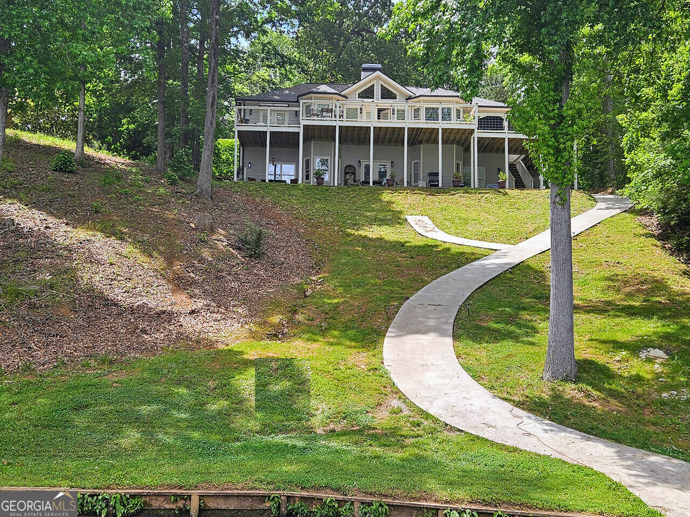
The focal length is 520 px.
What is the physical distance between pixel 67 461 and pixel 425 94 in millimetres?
28872

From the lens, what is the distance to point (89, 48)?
1467cm

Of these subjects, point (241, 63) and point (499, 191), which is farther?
point (241, 63)

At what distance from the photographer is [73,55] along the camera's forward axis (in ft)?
49.5

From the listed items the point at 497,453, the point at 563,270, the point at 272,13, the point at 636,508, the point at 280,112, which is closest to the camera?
the point at 636,508

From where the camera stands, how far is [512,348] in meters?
9.88

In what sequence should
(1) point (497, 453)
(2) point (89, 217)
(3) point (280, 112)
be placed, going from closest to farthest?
(1) point (497, 453)
(2) point (89, 217)
(3) point (280, 112)

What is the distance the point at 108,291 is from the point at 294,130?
64.4 ft

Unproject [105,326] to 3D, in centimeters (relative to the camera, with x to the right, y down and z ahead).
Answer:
(-452, 128, 976)

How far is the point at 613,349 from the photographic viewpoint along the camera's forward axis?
31.7ft

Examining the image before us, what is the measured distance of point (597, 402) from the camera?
792cm

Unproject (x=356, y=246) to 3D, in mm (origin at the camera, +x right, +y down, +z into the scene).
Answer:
(390, -428, 18203)

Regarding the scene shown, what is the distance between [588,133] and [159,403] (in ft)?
34.0

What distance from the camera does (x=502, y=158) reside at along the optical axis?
108 ft

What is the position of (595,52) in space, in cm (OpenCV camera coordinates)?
(513, -423, 1059)

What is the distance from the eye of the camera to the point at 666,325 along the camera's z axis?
10.5 metres

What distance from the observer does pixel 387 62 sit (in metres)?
39.7

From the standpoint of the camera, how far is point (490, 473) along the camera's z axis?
223 inches

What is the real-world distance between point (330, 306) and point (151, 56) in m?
11.5

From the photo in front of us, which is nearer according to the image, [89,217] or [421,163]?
[89,217]

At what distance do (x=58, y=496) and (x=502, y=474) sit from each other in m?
4.54

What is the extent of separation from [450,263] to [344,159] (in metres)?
16.7

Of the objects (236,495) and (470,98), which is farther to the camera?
(470,98)
